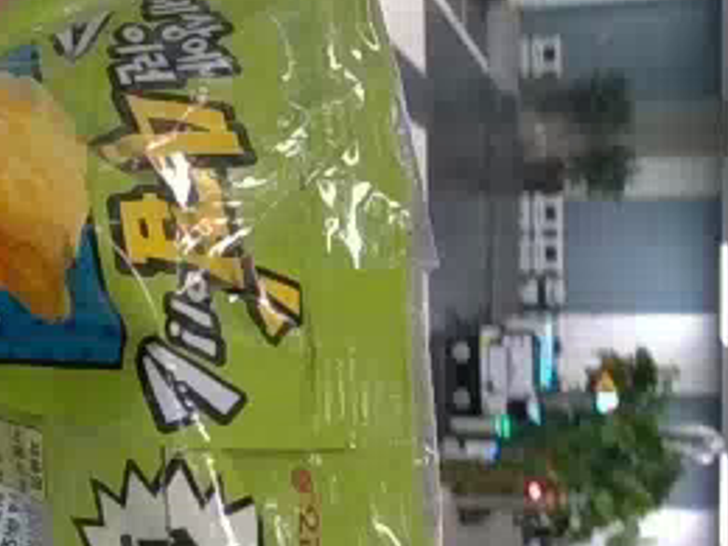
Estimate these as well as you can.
Question: Can you estimate how far pixel 603,477 is from pixel 469,379 (centimetres)?
Answer: 102.1

Question: Can you estimate how far pixel 163,315 is from pixel 561,463 (centimetres)?
Answer: 713.8

Question: Can you estimate how far pixel 163,513 is from pixel 130,233 (centimetres)?
Answer: 4.4

Question: Please verify whether the lens is less than 11 centimeters from pixel 130,233. Write 1 for yes and 0 for no.
Answer: 0

Question: Camera distance of pixel 163,513 (centimetres)?
Answer: 16.8

Question: Would you say pixel 166,287 lies more than 40 centimeters from where the camera is? Write 1 for yes and 0 for no.
Answer: 0

Question: What distance separates pixel 603,477 from the camera (centimetres)?
Answer: 709.1

